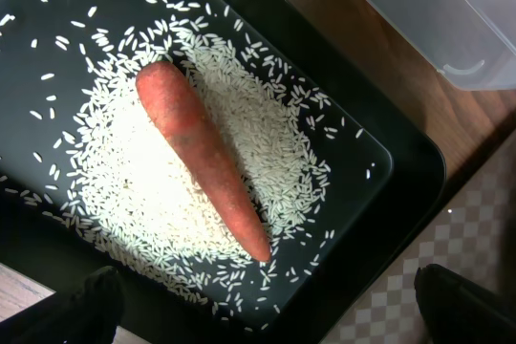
> Follow the gripper's pointing line: does it get within 34 mm of the carrot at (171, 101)? Answer yes or no.
no
> In the direction the fingers point, how far is the carrot ahead of the jaws? No need to be exact.
87 mm
> How far do the arm's fingertips sit from the black tray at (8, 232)? No need to be exact.
152 mm
